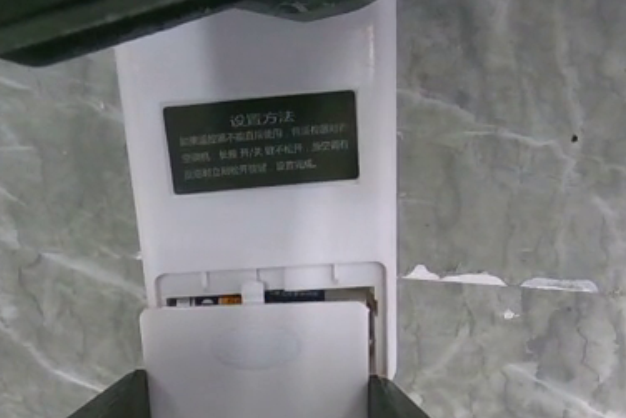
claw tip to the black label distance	57 mm
